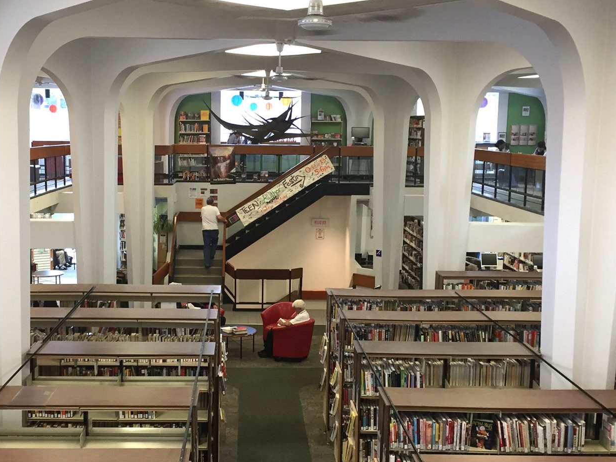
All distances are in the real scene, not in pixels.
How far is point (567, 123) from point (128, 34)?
4467 millimetres

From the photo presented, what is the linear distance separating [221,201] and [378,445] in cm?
1238

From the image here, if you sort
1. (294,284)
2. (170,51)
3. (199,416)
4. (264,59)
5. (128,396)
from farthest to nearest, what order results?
(294,284) → (264,59) → (170,51) → (199,416) → (128,396)

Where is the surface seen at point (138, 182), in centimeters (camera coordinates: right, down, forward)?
(-319, -92, 1181)

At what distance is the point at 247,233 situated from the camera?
14.8m

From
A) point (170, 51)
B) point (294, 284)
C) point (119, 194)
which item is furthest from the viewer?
point (294, 284)

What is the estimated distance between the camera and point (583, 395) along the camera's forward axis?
5.08 metres

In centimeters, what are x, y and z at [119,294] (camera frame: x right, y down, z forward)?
(-218, 73, 726)

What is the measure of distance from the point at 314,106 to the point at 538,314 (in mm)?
15552

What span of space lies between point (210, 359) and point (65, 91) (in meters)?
4.70

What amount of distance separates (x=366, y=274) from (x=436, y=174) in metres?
5.44

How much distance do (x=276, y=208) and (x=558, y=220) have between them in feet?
30.7

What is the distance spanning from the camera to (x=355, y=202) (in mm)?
16724

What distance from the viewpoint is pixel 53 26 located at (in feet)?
19.0

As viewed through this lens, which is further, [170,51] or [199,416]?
[170,51]

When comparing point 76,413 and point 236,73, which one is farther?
point 236,73

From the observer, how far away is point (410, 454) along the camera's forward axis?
4.57 metres

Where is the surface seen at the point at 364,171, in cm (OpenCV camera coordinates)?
(138, -150, 1609)

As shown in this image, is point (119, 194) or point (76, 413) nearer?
point (76, 413)

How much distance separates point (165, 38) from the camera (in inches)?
290

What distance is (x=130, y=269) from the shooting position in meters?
11.4

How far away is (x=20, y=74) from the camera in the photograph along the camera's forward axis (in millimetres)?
5137

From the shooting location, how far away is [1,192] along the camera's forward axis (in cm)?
514
